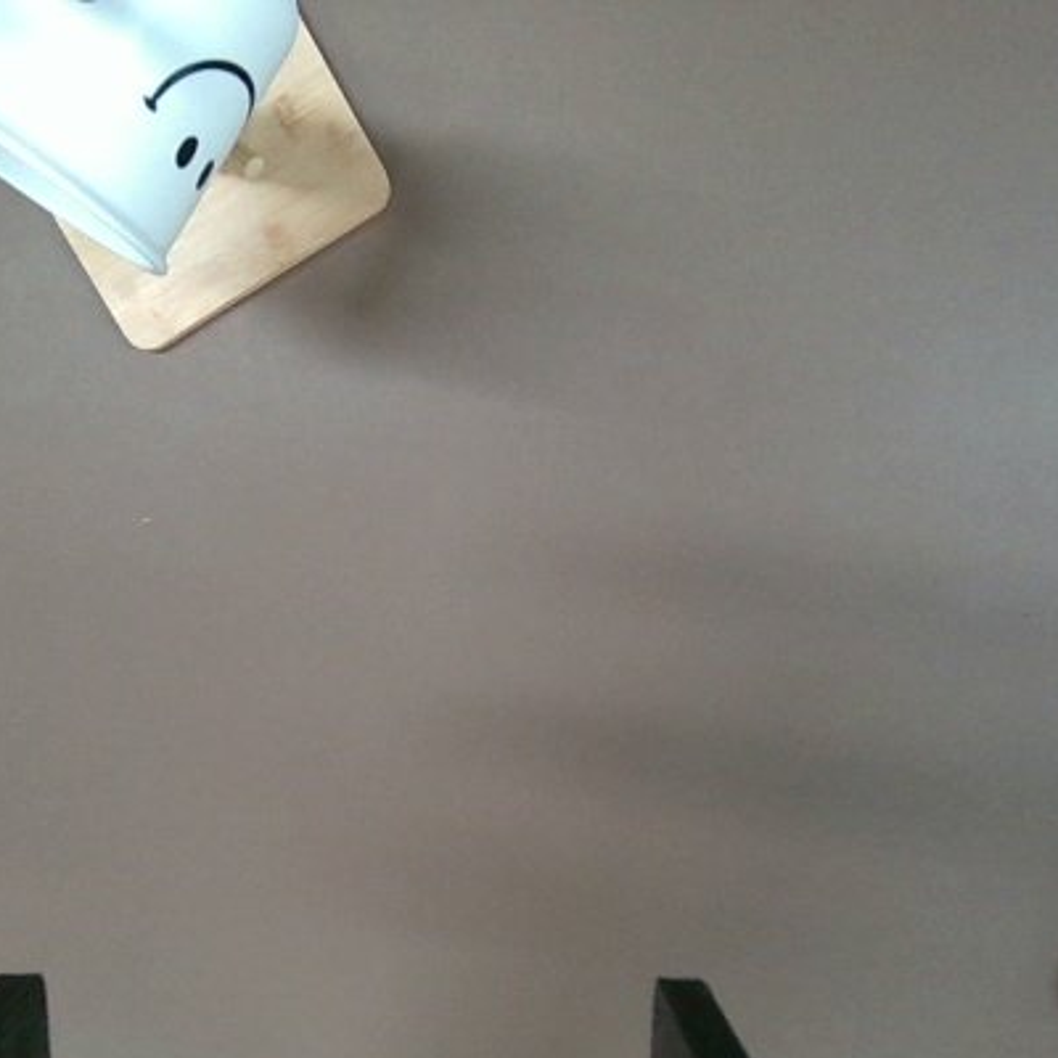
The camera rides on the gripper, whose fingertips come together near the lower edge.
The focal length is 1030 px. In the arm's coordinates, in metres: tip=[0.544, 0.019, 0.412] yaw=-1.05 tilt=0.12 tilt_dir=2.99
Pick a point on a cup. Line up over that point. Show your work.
Cup: at (109, 107)
Going straight down, the gripper lands at: (455, 619)
Error right in the picture ≈ -0.074 m
Error up in the picture ≈ 0.181 m
Picture right, in the arm's axes = (cos(yaw), sin(yaw)) = (cos(-1.05), sin(-1.05)) = (0.498, -0.867)
Picture up, in the arm's axes = (-sin(yaw), cos(yaw)) = (0.867, 0.498)
Move = error right · picture right + error up · picture up = -0.074 · (0.498, -0.867) + 0.181 · (0.867, 0.498) = (0.120, 0.154) m
New position = tip + move = (0.544, 0.019) + (0.120, 0.154) = (0.664, 0.173) m
Length of the move = √(0.120² + 0.154²) = 0.195 m
Lined up already (within 0.02 m)? 0.195 ≥ 0.02, so no
